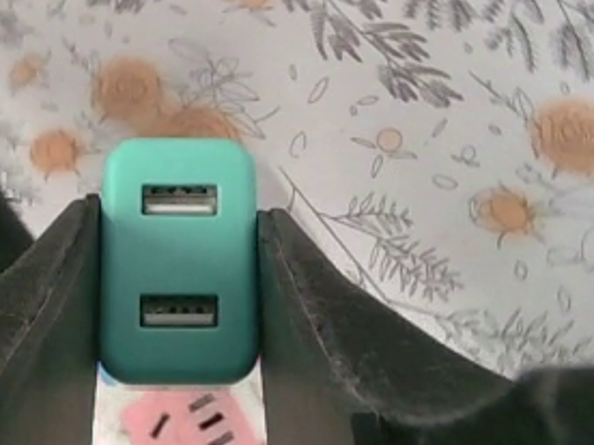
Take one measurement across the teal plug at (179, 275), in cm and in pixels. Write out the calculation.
Physical size ≈ 3.9 cm
Opposite edges: (179, 140), (179, 383)
Apparent size = 383 − 140 = 243 px
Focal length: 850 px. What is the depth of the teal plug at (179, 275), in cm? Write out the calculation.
Depth = focal length × physical size ÷ apparent size = 850 × 3.9 ÷ 243 = 13.6 cm
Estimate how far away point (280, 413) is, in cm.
10.3
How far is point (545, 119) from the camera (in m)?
0.30
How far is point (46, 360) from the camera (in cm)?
8.5
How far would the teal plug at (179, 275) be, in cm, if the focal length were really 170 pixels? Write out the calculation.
Depth = focal length × physical size ÷ apparent size = 170 × 3.9 ÷ 243 = 2.7 cm
